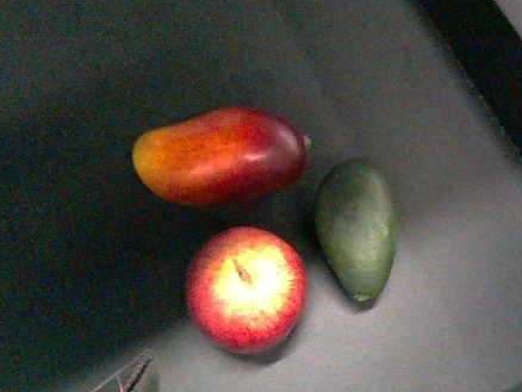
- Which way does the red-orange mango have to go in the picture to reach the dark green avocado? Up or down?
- down
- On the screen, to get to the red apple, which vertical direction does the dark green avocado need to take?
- down
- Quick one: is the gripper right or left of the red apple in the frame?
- right
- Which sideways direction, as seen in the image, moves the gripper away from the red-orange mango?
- right
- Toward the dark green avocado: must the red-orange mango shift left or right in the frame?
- right
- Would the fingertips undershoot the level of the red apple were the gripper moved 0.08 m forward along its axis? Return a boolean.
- true
